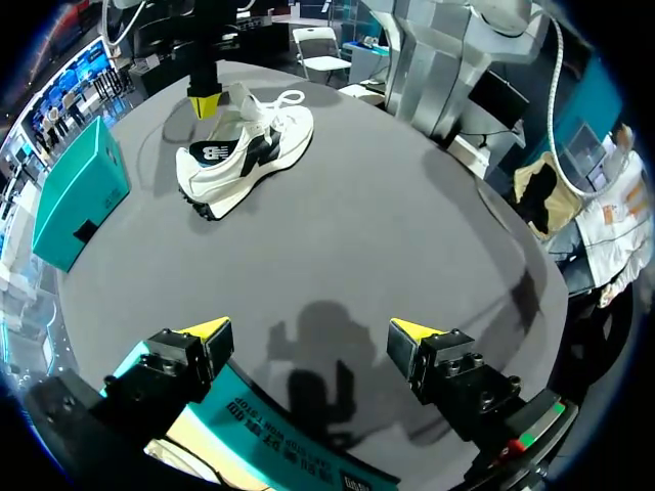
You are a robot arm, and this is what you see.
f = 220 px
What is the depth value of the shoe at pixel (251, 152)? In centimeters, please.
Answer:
29.1 cm.
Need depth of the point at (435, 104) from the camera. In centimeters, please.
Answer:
59.7 cm.
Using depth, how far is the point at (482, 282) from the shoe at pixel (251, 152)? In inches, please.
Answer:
17.3 in.
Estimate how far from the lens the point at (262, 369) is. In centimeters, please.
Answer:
23.9 cm.
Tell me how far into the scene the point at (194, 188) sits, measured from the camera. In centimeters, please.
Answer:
26.1 cm.
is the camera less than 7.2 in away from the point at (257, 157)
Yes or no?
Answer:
No.
